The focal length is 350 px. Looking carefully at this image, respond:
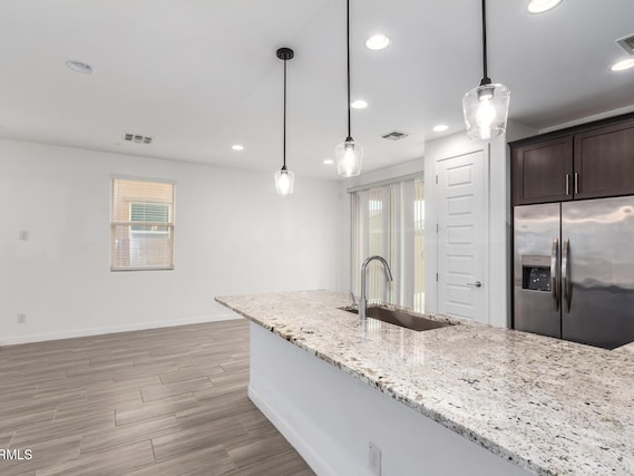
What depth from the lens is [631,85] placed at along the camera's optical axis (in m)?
2.87

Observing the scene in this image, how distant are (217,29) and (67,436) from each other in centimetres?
286

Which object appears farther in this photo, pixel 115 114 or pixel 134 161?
pixel 134 161

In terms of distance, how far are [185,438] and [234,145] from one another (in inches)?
135

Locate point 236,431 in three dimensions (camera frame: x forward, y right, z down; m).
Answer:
(2.43, -0.57, 1.37)

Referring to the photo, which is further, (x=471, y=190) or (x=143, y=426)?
(x=471, y=190)

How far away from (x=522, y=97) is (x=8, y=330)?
20.8 feet

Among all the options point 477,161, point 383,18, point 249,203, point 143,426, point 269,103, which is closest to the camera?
point 383,18

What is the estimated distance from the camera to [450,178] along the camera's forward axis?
410cm

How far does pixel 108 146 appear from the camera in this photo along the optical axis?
466cm

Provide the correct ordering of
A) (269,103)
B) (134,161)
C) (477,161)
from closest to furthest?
(269,103) → (477,161) → (134,161)

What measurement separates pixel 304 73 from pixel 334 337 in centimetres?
199

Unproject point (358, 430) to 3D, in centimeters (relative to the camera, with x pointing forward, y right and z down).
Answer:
(169, 20, 94)

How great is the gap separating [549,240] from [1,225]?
6231 mm

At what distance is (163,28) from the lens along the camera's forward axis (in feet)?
6.84

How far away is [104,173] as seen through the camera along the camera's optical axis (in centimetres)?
492

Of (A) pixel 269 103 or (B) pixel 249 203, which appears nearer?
(A) pixel 269 103

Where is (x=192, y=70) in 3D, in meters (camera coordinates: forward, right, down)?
(2.60, -0.94, -1.26)

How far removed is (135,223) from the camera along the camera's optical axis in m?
5.16

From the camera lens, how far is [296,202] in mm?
6618

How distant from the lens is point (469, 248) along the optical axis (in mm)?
3883

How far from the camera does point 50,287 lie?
15.0ft

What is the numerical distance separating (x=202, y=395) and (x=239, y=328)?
2.36 metres
